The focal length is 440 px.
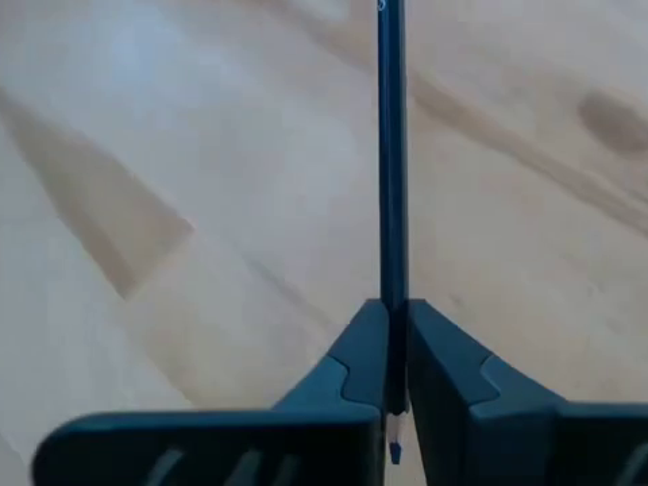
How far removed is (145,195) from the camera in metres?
0.152

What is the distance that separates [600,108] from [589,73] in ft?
0.047

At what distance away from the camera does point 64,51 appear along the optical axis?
17.9 centimetres

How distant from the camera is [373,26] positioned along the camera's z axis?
162mm

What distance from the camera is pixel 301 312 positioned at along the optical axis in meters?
0.132

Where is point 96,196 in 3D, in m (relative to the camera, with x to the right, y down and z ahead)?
(-0.077, -0.016, 0.155)

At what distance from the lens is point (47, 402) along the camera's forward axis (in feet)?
0.441

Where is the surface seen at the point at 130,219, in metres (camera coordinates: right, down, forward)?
(-0.064, -0.008, 0.150)

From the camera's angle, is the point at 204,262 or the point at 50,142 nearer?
the point at 204,262

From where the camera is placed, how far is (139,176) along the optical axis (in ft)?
0.509

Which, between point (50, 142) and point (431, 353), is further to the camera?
point (50, 142)

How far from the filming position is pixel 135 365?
0.134m

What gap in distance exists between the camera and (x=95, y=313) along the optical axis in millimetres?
141

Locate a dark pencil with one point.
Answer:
(389, 162)

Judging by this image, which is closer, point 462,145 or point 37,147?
point 462,145

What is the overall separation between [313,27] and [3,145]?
12.2 cm

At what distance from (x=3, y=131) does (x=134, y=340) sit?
0.326 ft

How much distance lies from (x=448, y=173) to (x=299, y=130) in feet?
0.174
